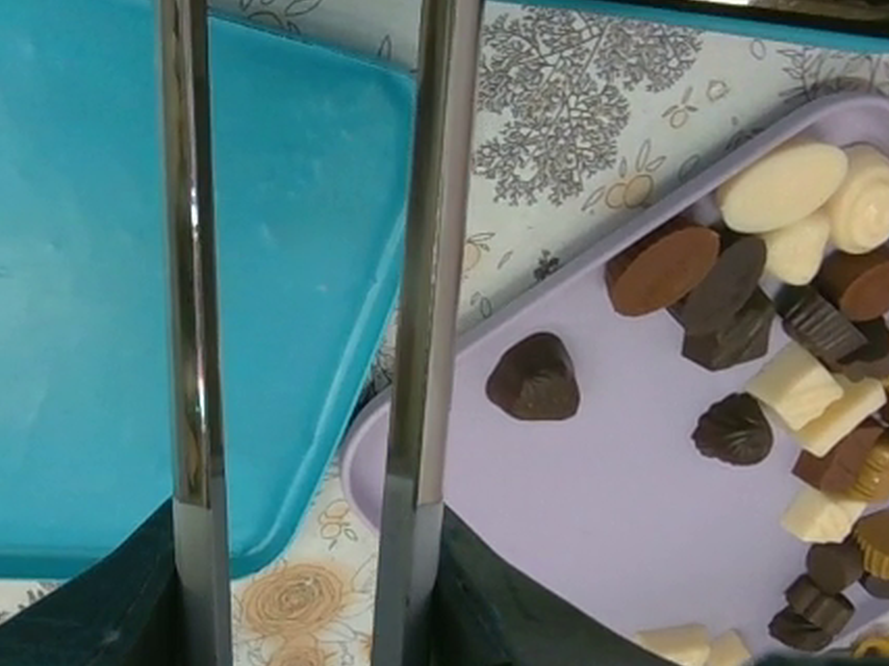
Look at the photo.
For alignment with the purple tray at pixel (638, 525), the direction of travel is right.
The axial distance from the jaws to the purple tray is 115 mm.
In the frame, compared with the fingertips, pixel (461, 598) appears lower.
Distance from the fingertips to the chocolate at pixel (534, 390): 166 mm.
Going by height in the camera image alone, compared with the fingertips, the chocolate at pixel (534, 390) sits higher.
